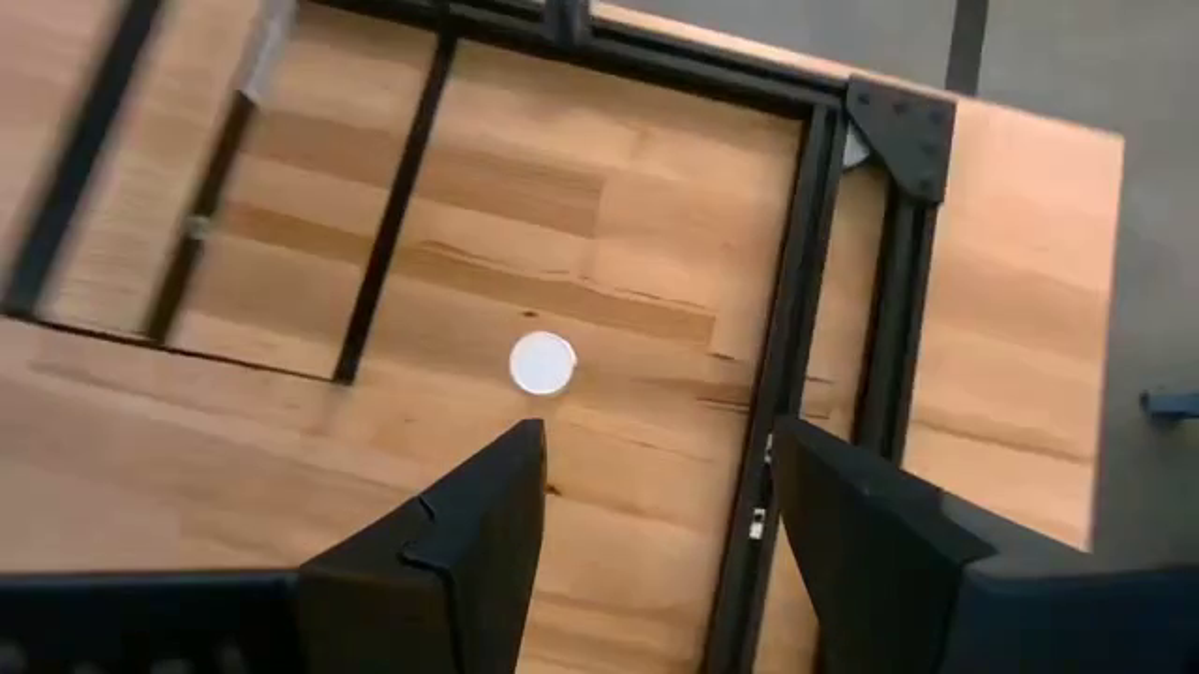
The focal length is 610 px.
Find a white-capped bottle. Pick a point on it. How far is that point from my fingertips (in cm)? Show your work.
Where the fingertips would meet: at (670, 441), depth ≈ 10.9 cm
White-capped bottle: at (544, 366), depth ≈ 31.6 cm
Forward = object depth - fingertip depth = 31.6 - 10.9 = 20.7 cm
Right of the fingertips ≈ -4.6 cm
Down from the fingertips ≈ -0.4 cm
Straight-line distance = sqrt(forward^2 + right^2 + down^2) = sqrt(20.7^2 + (-4.6)^2 + (-0.4)^2) = 21.2 cm
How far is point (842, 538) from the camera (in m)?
0.081
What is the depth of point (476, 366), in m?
0.315
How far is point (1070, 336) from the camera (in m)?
0.336
